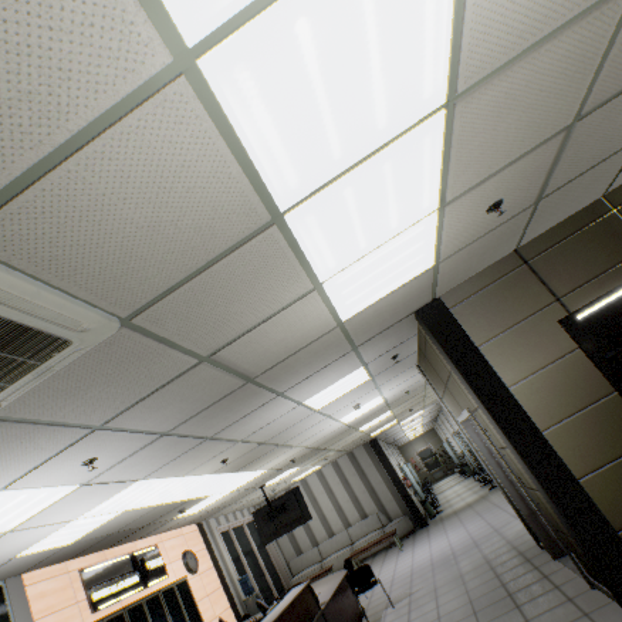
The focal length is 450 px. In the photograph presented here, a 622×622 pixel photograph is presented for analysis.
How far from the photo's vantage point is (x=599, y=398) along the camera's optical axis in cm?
449

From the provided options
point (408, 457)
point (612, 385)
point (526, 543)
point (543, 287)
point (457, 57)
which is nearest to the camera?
point (457, 57)

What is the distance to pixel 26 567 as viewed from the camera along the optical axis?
19.8 ft

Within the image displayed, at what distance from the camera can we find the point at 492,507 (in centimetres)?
1207

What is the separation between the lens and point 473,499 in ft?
50.0

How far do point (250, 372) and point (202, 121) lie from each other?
107 inches

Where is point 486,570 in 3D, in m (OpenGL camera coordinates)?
(2.79, -4.16, -7.24)

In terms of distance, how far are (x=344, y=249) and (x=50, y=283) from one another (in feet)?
5.83

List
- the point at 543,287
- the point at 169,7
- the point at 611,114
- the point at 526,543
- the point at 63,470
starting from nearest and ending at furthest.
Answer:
the point at 169,7, the point at 611,114, the point at 63,470, the point at 543,287, the point at 526,543

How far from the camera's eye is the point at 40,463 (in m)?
3.38

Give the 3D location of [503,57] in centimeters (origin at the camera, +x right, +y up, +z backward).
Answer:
(89, 117, -227)

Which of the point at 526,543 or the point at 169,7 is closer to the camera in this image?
the point at 169,7

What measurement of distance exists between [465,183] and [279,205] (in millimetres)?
1497

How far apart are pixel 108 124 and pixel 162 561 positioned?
33.5ft

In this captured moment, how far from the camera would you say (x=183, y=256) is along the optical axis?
221 cm

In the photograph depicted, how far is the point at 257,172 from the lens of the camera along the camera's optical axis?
80.0 inches

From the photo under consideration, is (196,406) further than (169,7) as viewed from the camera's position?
Yes

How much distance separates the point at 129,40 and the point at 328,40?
70cm

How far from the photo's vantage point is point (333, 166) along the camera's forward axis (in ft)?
7.42

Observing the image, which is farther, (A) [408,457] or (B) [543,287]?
(A) [408,457]

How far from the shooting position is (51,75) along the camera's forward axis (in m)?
1.26

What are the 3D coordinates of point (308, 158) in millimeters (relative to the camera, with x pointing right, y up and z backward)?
(-18, 686, -2116)

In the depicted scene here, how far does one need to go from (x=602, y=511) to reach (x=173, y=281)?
4303 millimetres
